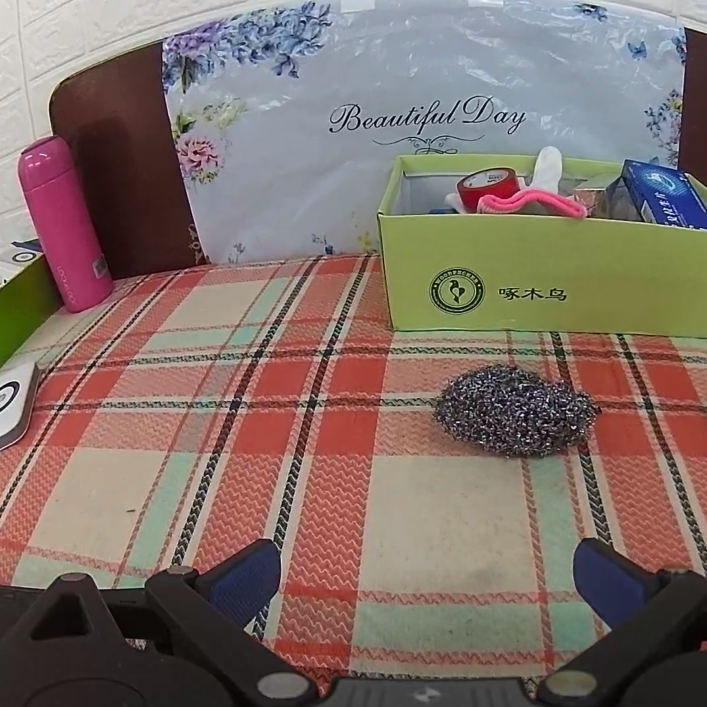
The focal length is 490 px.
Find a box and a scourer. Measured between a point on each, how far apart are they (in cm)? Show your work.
Box: pixel (571, 289), depth ≈ 31.1 cm
Scourer: pixel (515, 415), depth ≈ 23.3 cm
Gap in the image plane ≈ 10.3 cm
Depth gap = 31.1 − 23.3 = 7.8 cm
Straight-line distance = √(gap in the image plane² + depth gap²) = √(10.3² + 7.8²) = 12.9 cm
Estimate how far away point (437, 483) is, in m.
0.246
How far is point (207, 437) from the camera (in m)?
0.275
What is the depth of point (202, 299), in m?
0.399
